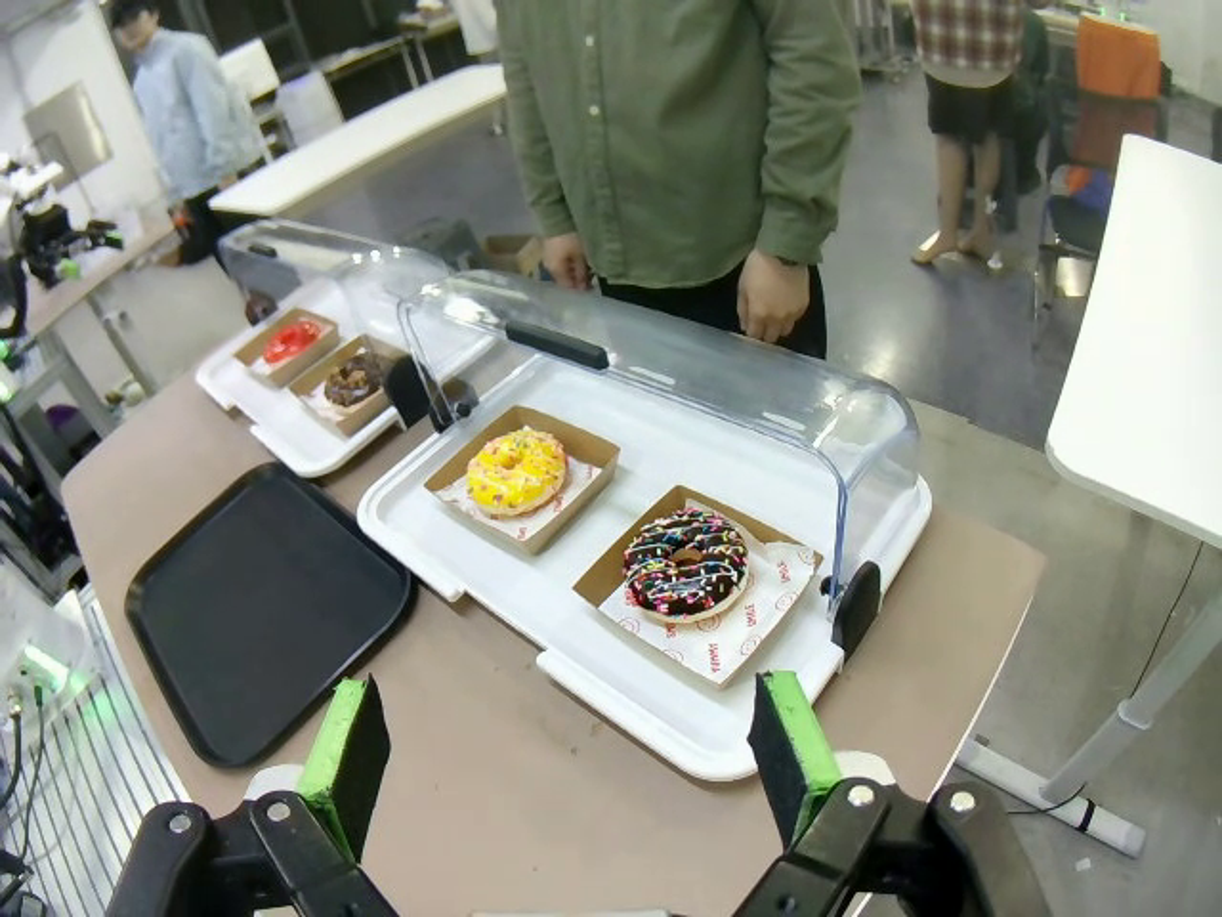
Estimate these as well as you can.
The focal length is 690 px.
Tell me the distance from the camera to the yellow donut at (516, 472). About 611mm.
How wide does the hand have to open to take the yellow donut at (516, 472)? About 96mm.
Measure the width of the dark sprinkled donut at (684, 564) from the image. About 93mm.
